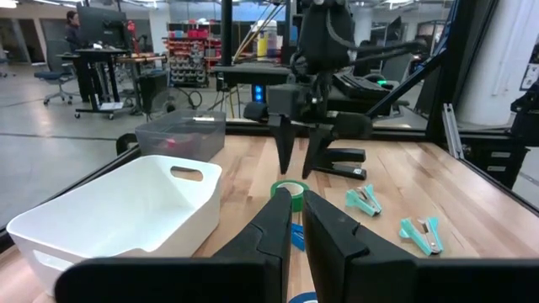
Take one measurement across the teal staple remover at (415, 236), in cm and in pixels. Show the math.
Physical size ≈ 4.6 cm
Endpoints: (403, 237), (438, 236)
Size in pixels = sqrt((438 - 403)^2 + (237 - 236)^2) = 35 px
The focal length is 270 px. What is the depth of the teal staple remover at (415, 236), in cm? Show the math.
Distance from the camera = focal length * physical size / size in pixels = 270 * 4.6 / 35 = 35.5 cm
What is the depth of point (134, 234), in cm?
36.3
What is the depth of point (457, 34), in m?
0.634
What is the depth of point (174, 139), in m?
0.522
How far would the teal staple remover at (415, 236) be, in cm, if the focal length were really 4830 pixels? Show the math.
Distance from the camera = focal length * physical size / size in pixels = 4830 * 4.6 / 35 = 634.8 cm
